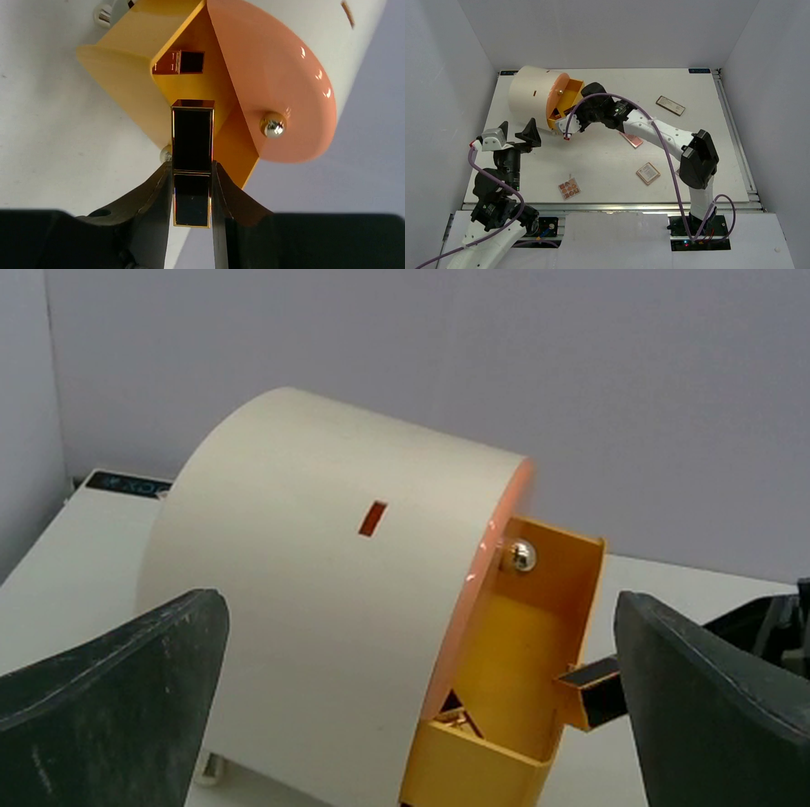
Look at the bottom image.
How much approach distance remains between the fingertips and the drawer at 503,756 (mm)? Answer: about 51 millimetres
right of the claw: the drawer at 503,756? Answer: yes
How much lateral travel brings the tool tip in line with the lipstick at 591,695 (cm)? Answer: 7.6 centimetres to the right
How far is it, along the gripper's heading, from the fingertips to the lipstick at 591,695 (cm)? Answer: about 7.5 centimetres
